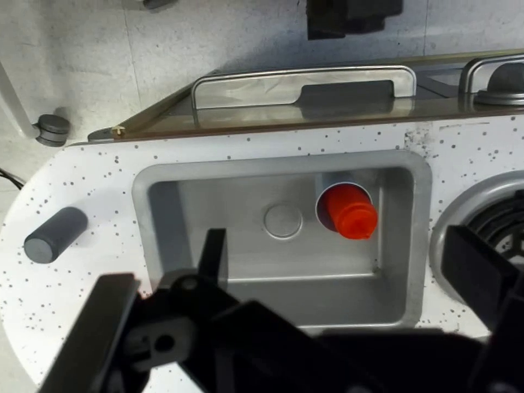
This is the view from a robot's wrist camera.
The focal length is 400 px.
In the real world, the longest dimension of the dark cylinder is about 57 mm.
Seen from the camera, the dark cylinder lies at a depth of 325 mm.
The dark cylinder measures 27 mm across.
